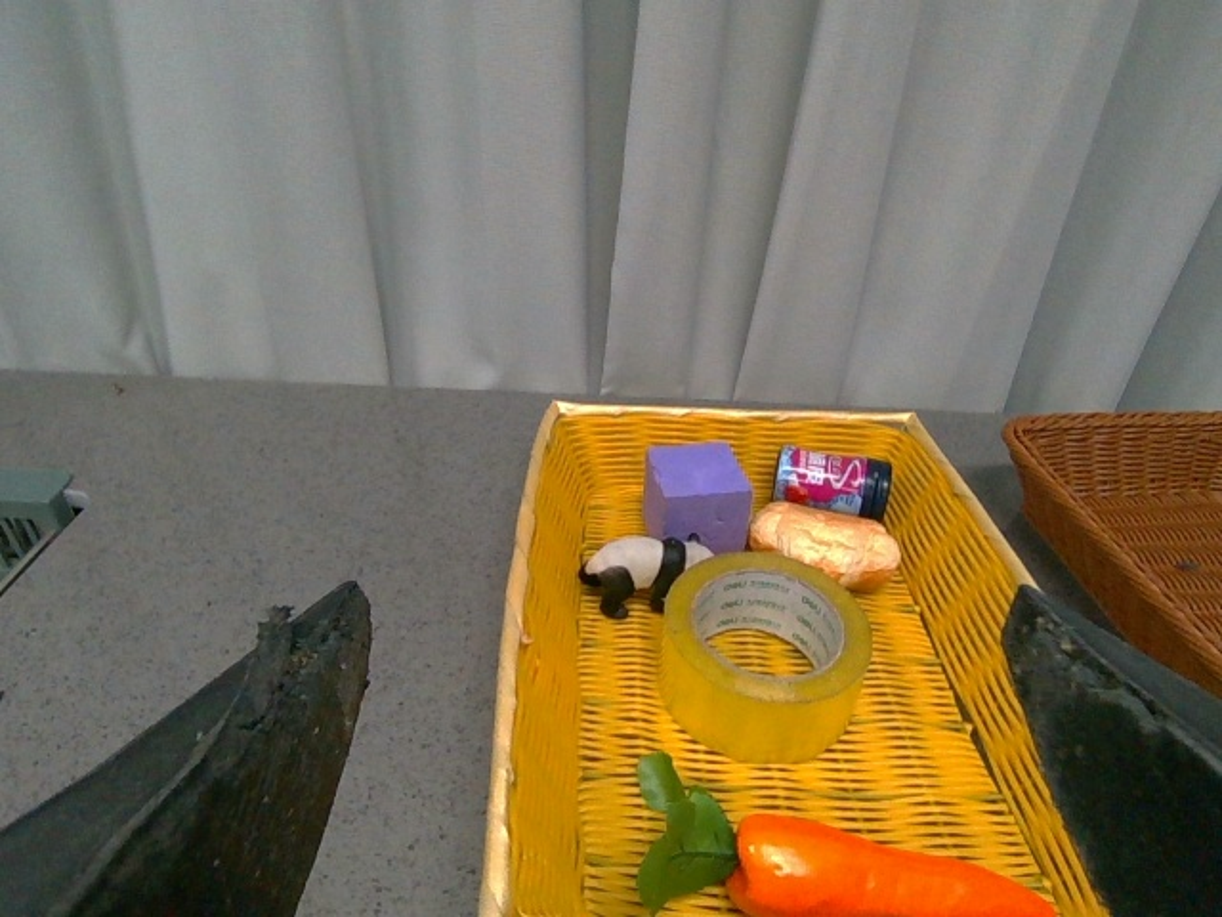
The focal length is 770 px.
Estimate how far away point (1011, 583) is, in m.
0.430
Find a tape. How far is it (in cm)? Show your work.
Pixel: (757, 717)
Edges: (661, 650), (867, 665)
Apparent size = sqrt((867 - 661)^2 + (665 - 650)^2) = 207 px
Actual size ≈ 10.5 cm
Distance = focal length * actual size / apparent size = 770 * 10.5 / 207 = 39.1 cm
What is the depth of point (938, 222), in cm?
63.2
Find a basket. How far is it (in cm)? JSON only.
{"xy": [1121, 488], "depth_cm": 60.6}
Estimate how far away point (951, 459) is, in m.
0.657
